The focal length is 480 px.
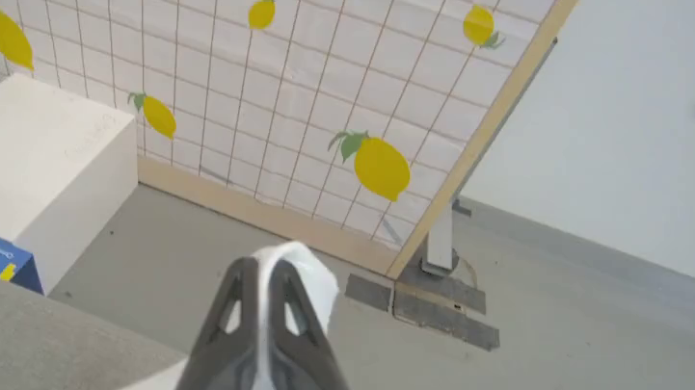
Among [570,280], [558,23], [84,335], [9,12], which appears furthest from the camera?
[570,280]

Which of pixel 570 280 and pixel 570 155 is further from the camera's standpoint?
pixel 570 280

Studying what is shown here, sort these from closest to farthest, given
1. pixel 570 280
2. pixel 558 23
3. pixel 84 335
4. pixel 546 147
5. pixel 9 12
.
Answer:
pixel 84 335 < pixel 558 23 < pixel 9 12 < pixel 546 147 < pixel 570 280

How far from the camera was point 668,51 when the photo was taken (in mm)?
712

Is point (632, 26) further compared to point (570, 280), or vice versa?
point (570, 280)

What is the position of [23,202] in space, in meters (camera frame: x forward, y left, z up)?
(0.520, 0.394, -0.007)

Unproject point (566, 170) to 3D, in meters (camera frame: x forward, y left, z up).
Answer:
(0.846, -0.342, 0.036)

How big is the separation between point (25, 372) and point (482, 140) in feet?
1.815

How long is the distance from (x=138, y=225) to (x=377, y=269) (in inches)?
15.84

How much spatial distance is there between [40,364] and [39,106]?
0.585 metres

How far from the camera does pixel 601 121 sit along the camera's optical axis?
78.6cm

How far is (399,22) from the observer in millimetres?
558

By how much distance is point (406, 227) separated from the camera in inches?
29.03

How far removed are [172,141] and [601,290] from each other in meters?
0.816

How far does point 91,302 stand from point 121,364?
1.507 feet

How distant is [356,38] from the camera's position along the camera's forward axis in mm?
575

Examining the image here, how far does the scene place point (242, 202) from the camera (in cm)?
77.2

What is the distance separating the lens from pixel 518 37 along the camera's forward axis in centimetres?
55.1

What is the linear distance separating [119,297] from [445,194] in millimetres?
485

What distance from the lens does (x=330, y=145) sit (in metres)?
0.673

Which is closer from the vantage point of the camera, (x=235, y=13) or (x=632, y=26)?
(x=235, y=13)

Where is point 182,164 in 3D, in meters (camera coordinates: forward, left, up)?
(0.746, 0.265, 0.052)

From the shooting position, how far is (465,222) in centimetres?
95.6
